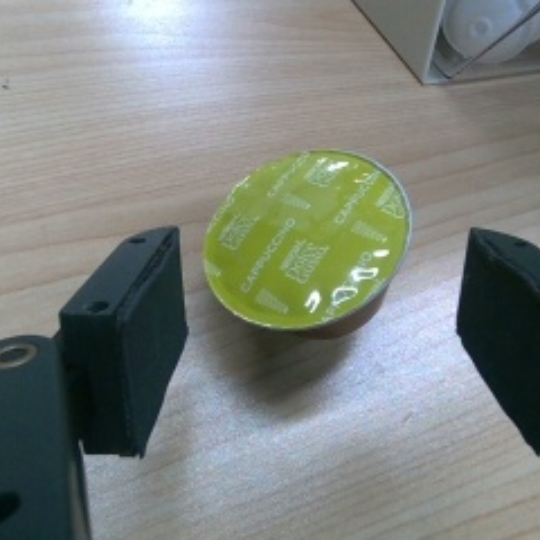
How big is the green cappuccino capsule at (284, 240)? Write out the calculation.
Physical span ≈ 5.3 cm
Opposite edges: (203, 240), (408, 240)
Span in pixels = 408 - 203 = 205 px
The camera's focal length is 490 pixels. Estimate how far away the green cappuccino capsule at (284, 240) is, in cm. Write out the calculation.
Depth = focal length * physical span / span in pixels = 490 * 5.3 / 205 = 12.7 cm
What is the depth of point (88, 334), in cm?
7.2
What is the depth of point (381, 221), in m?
0.12
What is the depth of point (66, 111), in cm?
18.2
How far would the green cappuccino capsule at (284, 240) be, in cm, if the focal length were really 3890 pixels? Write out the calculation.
Depth = focal length * physical span / span in pixels = 3890 * 5.3 / 205 = 100.6 cm
